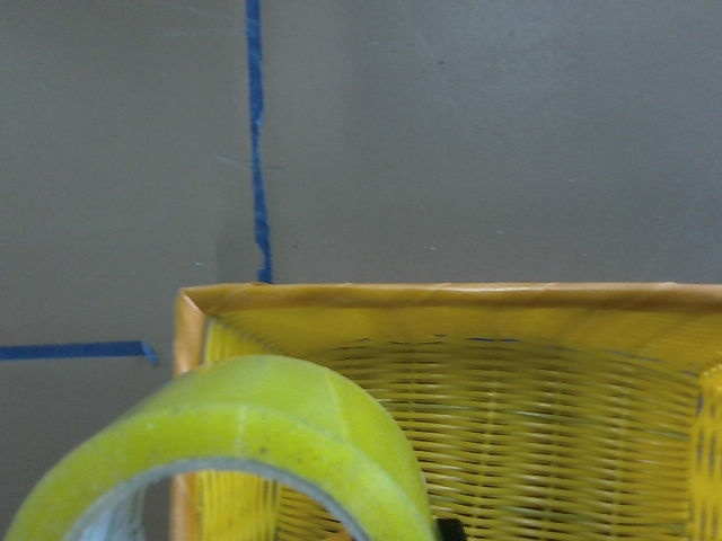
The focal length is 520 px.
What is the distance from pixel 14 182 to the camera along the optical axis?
1.236 feet

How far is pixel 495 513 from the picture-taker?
0.27 metres

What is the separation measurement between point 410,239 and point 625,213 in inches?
4.53

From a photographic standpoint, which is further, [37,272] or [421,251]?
[37,272]

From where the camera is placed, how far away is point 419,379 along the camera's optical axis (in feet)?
0.94

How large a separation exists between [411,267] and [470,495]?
0.417 ft

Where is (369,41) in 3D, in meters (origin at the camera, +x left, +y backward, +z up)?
(-0.004, -0.314, 0.137)

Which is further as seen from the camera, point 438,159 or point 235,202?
point 235,202

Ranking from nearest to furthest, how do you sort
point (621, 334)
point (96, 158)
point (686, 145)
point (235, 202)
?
point (621, 334) < point (686, 145) < point (235, 202) < point (96, 158)

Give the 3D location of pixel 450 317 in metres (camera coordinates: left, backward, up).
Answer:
(-0.041, -0.245, -0.023)

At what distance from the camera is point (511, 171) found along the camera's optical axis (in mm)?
290

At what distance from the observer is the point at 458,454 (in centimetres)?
27.9

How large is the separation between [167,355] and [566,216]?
0.846ft

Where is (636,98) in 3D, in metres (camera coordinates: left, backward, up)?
(-0.145, -0.276, 0.090)

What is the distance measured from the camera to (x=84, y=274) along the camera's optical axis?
14.08 inches

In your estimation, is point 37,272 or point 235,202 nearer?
point 235,202

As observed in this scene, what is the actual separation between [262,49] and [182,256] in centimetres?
14.3

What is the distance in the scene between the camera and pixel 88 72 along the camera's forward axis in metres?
0.36

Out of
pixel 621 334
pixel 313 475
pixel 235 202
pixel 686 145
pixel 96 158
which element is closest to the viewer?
pixel 313 475

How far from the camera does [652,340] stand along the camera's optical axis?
9.55 inches

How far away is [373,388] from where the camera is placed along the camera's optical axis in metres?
0.29

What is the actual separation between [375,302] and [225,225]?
14.1 cm

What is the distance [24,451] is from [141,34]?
30.1 cm
